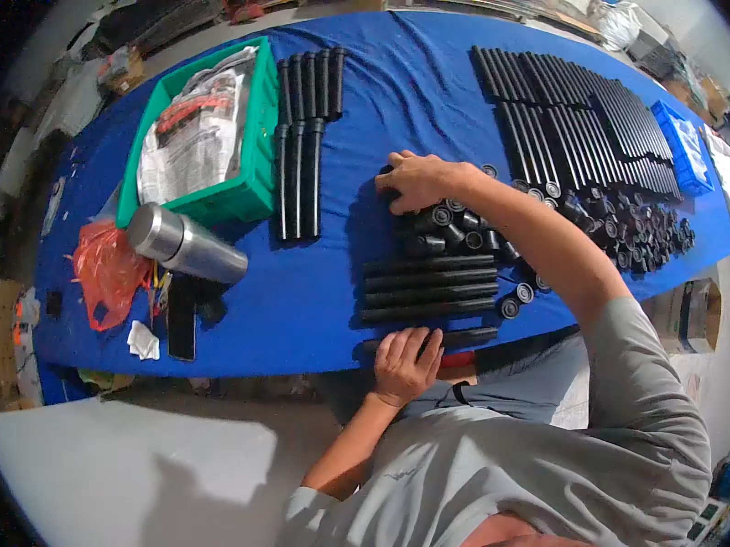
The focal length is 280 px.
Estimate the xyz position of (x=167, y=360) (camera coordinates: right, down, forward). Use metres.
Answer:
(-0.396, 0.168, 0.431)

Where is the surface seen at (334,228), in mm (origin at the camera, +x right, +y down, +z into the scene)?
(-53, -76, 468)

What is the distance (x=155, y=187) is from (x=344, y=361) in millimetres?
488

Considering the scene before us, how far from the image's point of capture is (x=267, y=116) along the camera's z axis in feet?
1.547

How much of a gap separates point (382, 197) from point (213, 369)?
0.433 m

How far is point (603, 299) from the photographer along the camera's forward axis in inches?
7.87

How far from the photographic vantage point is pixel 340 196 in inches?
18.71

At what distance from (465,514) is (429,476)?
0.094m

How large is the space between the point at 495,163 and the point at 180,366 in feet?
2.392

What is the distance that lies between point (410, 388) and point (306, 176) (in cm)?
39.5

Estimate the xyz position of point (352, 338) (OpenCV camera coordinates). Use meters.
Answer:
(-0.020, 0.105, 0.443)

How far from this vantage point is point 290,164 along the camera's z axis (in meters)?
0.478

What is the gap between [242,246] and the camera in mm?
452

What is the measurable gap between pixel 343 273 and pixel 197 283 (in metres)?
0.278

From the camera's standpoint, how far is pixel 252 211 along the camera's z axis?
440mm

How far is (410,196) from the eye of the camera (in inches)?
14.87

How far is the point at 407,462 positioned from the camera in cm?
28.8

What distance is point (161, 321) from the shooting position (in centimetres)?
43.7
